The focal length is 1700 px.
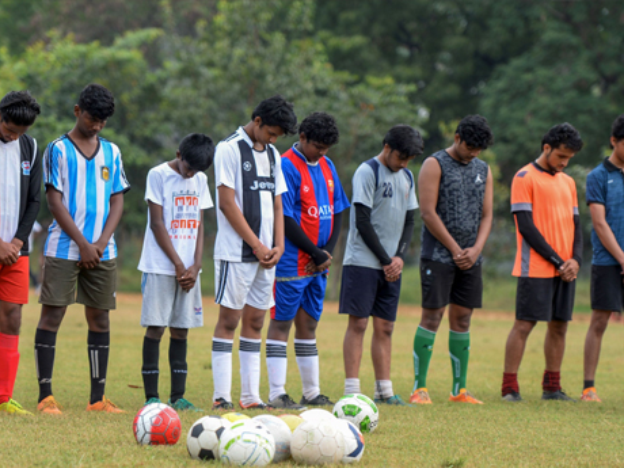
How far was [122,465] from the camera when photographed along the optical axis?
9.06 meters

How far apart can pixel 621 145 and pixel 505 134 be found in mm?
50275

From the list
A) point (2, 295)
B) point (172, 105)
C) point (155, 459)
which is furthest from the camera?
point (172, 105)

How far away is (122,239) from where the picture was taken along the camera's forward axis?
62885 mm

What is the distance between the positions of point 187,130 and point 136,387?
3704 centimetres

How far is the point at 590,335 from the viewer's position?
17115mm

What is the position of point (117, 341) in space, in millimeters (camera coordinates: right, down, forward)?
(-2980, 1641, 26011)

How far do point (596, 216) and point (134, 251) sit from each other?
54.8 metres

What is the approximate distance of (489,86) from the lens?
73.0 meters

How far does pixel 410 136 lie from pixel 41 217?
42954 millimetres

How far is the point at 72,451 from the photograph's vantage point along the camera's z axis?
9702 millimetres

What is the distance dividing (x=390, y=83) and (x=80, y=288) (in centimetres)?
4373

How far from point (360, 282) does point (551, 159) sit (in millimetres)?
2727

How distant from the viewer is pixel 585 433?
41.1 feet

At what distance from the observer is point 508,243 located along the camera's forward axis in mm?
53677

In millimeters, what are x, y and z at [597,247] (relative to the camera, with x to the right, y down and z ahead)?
(2911, 138, 17382)

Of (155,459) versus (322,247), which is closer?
(155,459)

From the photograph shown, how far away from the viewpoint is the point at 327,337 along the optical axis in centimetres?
2966

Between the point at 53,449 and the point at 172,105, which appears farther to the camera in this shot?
the point at 172,105

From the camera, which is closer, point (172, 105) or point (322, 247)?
point (322, 247)

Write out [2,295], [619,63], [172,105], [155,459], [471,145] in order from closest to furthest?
[155,459] < [2,295] < [471,145] < [172,105] < [619,63]

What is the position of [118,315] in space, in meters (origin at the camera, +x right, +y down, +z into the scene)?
(-4.09, 1.72, 35.98)

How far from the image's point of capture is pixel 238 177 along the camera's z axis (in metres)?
13.9
